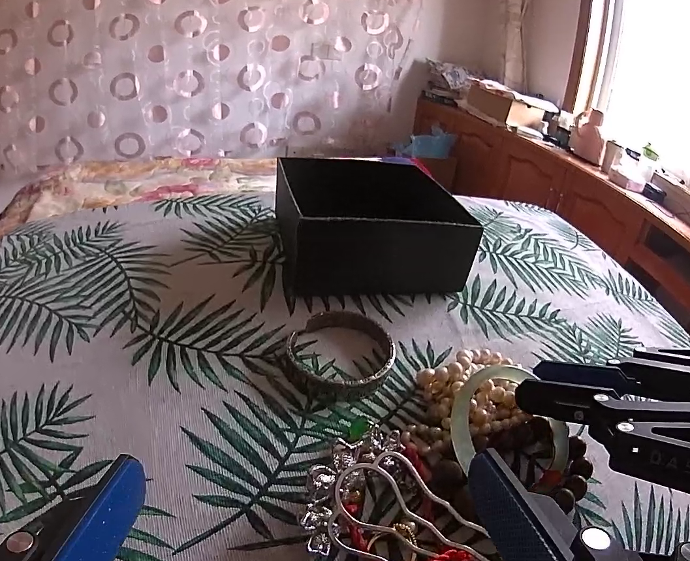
From the camera, how far is pixel (289, 435), in cm? Digits only.
17.5

Which object has the greater depth, pixel (534, 200) or the bed at pixel (152, 178)?
pixel (534, 200)

how far between the bed at pixel (152, 178) and the silver hairpin at pixel (392, 512)
(in cm) Digits only.
131.6

Please tell me the depth of the silver hairpin at pixel (392, 512) as seen from the camera. (in cm) Digits only.
14.8

Let me know the depth of pixel (448, 303). (in cm) Digits only.
28.5

Which of pixel (600, 200) and pixel (439, 393) is at the front, depth-wise?
pixel (439, 393)

Report the depth value at pixel (187, 529). (in cm) Digits only.
12.7

Pixel (379, 113) — depth, in cm? Digits only.
216.4

